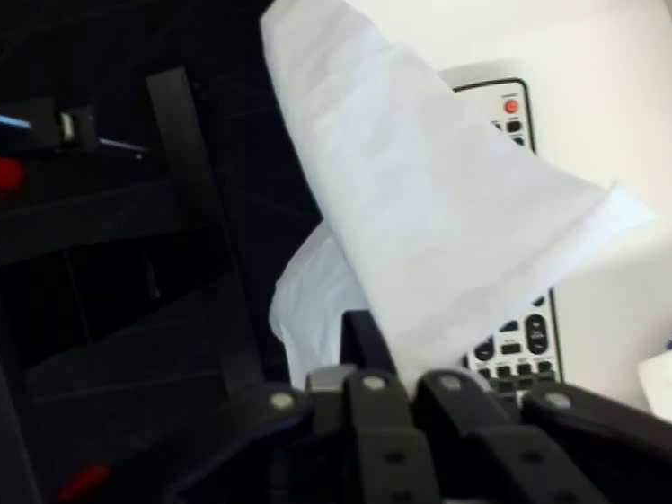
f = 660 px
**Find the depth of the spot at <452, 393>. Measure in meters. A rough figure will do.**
0.13 m

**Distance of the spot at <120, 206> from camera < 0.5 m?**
No

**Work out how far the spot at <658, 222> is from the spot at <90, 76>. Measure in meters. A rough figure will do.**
1.03 m

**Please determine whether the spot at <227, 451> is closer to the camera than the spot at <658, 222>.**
Yes

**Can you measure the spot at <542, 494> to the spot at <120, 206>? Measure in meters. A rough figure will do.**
1.15 m

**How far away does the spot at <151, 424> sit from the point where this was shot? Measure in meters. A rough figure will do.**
1.17 m

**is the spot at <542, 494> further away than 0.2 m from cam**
No

